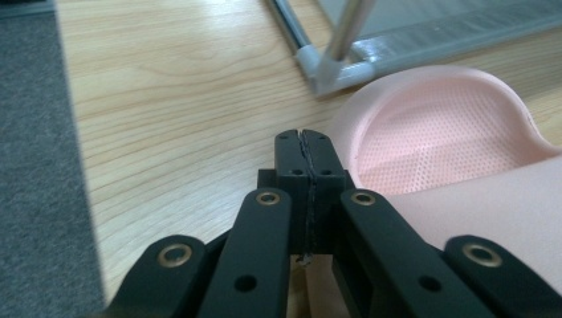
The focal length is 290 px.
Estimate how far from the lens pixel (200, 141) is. 0.134 m
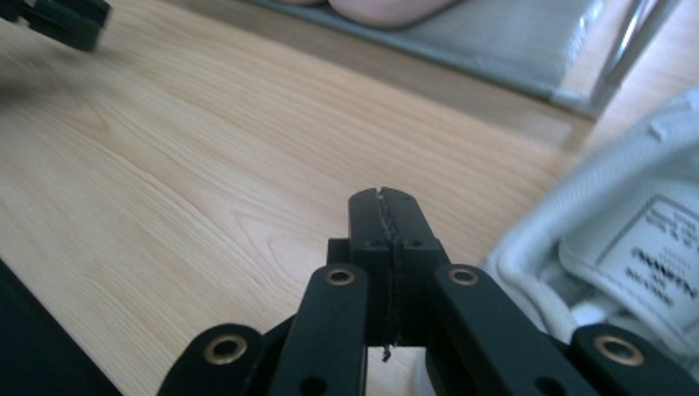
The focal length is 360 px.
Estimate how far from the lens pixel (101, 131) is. 0.269 m
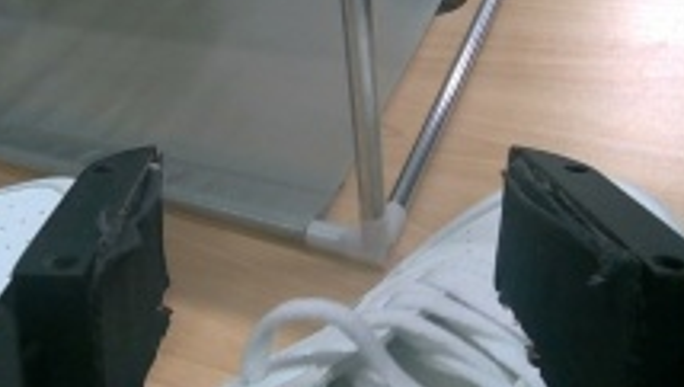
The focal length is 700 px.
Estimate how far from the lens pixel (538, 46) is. 0.389 m
